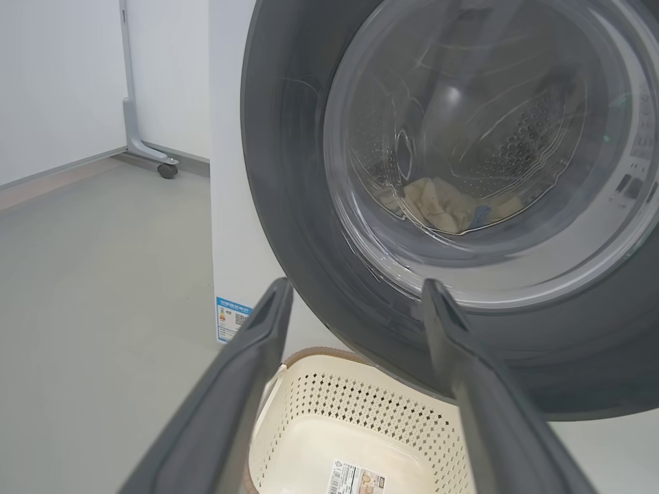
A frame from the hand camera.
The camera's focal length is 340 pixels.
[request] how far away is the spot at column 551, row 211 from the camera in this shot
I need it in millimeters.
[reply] 366 millimeters
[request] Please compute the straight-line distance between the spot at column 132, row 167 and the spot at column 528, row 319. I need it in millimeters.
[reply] 1383 millimeters
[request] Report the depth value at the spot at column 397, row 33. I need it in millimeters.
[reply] 321 millimeters
